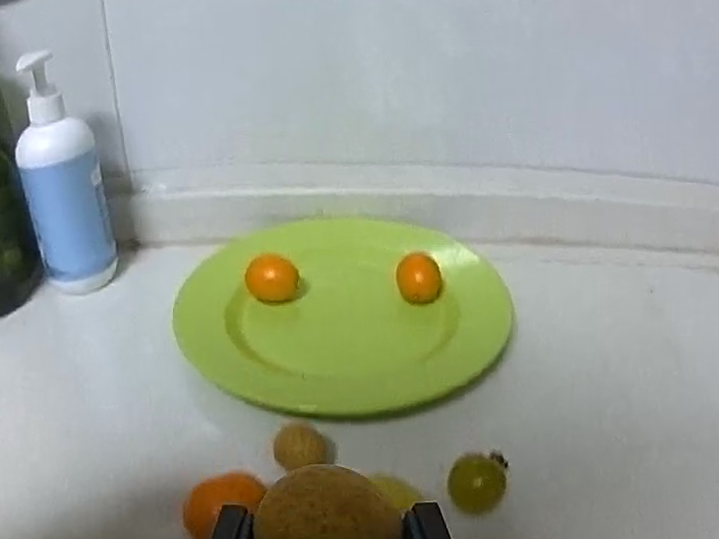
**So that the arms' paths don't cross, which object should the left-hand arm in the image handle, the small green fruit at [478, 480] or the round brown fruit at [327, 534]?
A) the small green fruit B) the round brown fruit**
B

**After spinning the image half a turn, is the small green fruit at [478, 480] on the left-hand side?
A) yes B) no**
A

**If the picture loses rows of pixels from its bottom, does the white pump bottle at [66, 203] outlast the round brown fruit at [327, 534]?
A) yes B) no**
A

